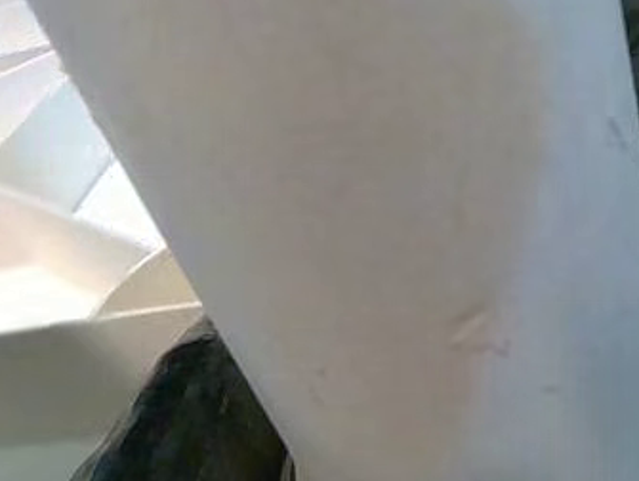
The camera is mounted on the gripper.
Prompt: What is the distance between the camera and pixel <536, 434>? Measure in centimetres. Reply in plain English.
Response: Relative to the camera, pixel <536, 434> sits at a depth of 5.6 centimeters.

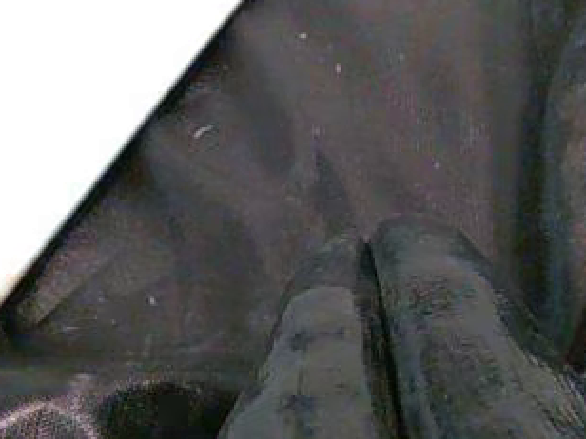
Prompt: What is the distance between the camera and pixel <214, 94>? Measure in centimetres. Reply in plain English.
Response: Relative to the camera, pixel <214, 94> sits at a depth of 12.9 centimeters.

